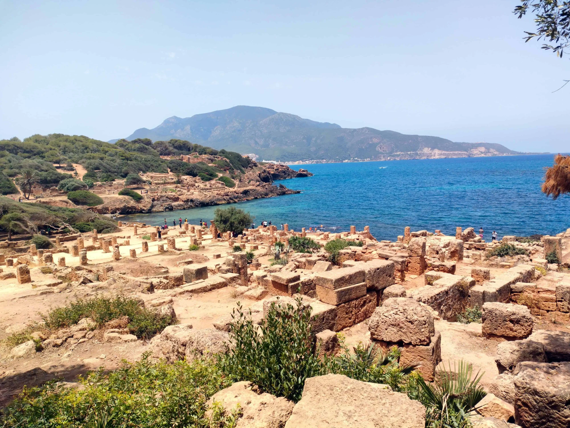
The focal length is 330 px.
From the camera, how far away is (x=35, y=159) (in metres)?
67.6

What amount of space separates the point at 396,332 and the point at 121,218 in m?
54.1

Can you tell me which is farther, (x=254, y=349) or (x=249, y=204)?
(x=249, y=204)

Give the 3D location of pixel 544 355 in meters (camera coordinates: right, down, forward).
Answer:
(4.18, 2.27, 5.29)

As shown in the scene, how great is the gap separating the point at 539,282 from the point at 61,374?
41.6 feet

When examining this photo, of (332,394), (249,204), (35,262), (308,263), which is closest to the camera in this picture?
(332,394)

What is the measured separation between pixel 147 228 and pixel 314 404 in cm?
3853

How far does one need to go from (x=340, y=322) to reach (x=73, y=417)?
17.3ft

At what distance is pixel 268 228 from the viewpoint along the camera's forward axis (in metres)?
34.9

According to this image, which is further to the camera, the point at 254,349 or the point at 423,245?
the point at 423,245

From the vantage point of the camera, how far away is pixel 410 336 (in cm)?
555

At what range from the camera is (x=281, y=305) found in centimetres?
580

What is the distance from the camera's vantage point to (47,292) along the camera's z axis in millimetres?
13055

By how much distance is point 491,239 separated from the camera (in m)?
30.8

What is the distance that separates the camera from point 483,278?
11562 millimetres

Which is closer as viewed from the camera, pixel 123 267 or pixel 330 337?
pixel 330 337

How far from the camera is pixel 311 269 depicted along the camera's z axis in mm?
16234

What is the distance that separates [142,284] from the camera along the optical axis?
1283 cm

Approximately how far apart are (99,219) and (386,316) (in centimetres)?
4285

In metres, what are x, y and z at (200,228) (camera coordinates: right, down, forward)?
(-9.05, 1.59, 35.25)

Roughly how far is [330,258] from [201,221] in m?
25.2

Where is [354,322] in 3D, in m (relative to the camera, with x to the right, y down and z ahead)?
(1.66, 2.59, 7.83)

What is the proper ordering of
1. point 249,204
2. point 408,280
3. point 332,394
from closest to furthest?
point 332,394, point 408,280, point 249,204
